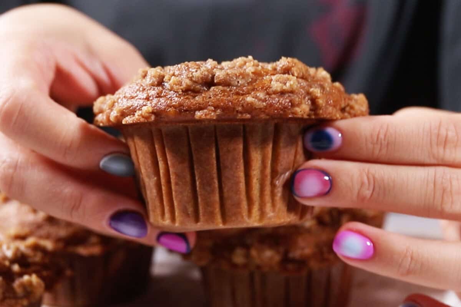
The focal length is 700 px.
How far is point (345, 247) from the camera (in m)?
0.22
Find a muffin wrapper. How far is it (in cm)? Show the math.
Pixel: (219, 173)
Edges: (136, 169), (289, 177)
Apparent size = sqrt((289 - 136)^2 + (177 - 169)^2) = 153 px
Actual size: about 4.8 cm
Depth = focal length * actual size / apparent size = 700 * 4.8 / 153 = 22.0 cm
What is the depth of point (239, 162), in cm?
21.6
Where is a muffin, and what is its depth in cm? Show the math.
Pixel: (223, 137)
Edges: (132, 154), (366, 112)
Apparent size = sqrt((366 - 132)^2 + (154 - 112)^2) = 238 px
Actual size: about 7.3 cm
Depth = focal length * actual size / apparent size = 700 * 7.3 / 238 = 21.5 cm
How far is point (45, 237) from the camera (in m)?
0.26
